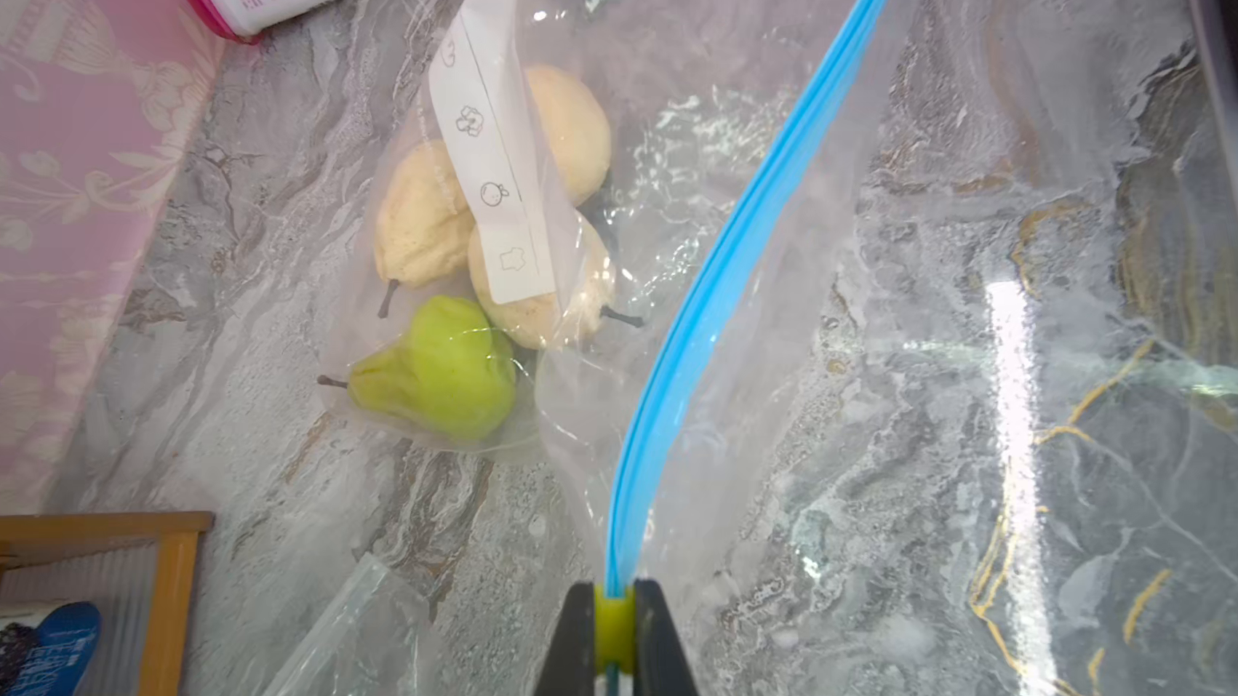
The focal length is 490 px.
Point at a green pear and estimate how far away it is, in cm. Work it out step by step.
Location: (444, 368)
Edge pixels: (400, 336), (489, 434)
Apparent size = sqrt((489 - 400)**2 + (434 - 336)**2) = 132 px
Physical size ~ 6.3 cm
Depth = focal length * physical size / apparent size = 490 * 6.3 / 132 = 23.4 cm
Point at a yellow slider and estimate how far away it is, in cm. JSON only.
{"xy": [613, 626], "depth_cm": 8.6}
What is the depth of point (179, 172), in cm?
43.5
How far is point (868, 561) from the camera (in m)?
0.217
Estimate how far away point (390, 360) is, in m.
0.245
